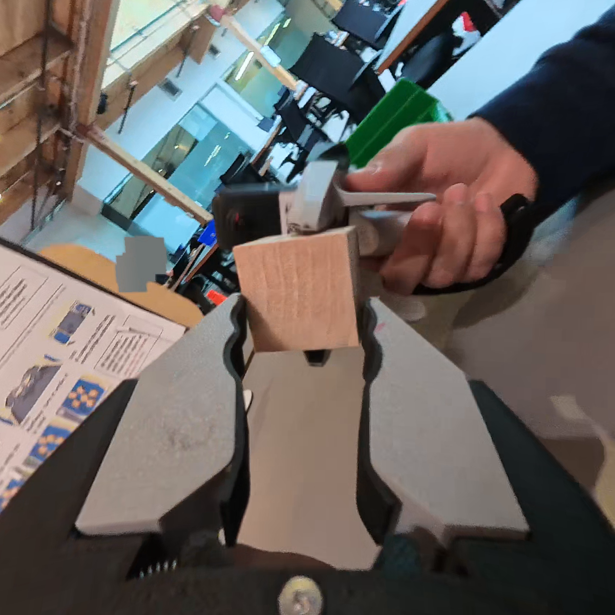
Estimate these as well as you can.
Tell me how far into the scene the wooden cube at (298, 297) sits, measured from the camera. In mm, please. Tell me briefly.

Maybe 133 mm.

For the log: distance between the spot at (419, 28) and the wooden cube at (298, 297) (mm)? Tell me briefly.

Approximately 1814 mm.

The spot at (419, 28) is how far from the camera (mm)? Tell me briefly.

1549 mm from the camera.

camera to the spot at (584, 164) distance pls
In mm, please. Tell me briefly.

250 mm from the camera.

